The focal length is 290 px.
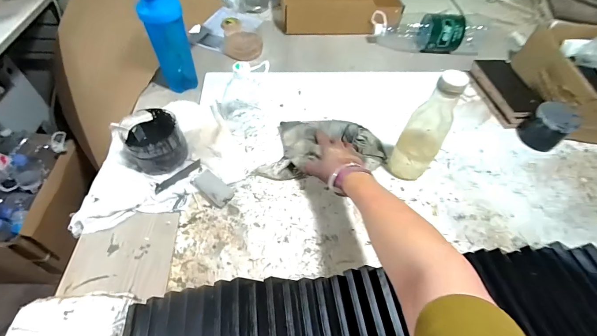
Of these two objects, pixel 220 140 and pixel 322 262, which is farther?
pixel 220 140

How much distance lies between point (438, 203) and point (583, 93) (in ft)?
1.44

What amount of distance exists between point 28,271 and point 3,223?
1.658ft

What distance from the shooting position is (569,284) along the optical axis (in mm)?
430

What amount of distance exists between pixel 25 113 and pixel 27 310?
4.882 feet

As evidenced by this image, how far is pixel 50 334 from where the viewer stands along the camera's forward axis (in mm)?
316

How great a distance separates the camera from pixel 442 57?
2.957ft

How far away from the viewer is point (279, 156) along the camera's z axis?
627 mm

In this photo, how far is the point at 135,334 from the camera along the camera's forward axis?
1.134ft

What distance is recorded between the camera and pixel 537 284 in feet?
1.42

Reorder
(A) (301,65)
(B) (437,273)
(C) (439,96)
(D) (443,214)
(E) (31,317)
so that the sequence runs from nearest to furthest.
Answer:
1. (B) (437,273)
2. (E) (31,317)
3. (C) (439,96)
4. (D) (443,214)
5. (A) (301,65)

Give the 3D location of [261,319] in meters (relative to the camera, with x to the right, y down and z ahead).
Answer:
(-0.046, 0.188, 0.363)

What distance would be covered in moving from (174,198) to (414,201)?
1.527ft

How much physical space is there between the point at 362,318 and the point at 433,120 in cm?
33.1

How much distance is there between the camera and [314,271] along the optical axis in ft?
1.57

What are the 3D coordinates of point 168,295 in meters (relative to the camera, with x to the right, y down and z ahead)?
(-0.166, 0.163, 0.373)

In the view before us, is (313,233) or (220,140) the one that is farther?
(220,140)

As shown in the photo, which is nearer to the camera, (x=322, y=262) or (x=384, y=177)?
(x=322, y=262)

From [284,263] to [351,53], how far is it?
727 mm

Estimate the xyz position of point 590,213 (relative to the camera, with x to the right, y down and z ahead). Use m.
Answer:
(0.589, 0.091, 0.597)

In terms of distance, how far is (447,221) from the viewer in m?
0.56

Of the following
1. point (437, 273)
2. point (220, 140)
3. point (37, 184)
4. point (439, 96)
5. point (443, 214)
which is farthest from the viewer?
point (37, 184)

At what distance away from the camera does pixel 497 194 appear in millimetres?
605
